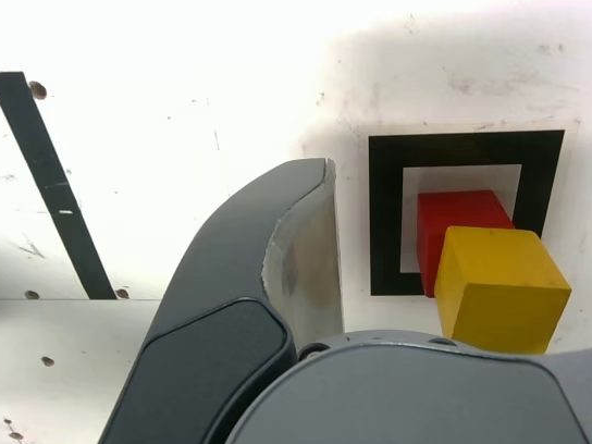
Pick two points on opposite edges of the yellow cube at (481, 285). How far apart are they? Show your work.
True size ≈ 5.6 cm
Edge pixels: (435, 278), (567, 300)
Size in the image = sqrt((567 - 435)^2 + (300 - 278)^2) = 134 px
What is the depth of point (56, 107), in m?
0.219
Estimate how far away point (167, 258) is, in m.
0.263
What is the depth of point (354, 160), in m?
0.224
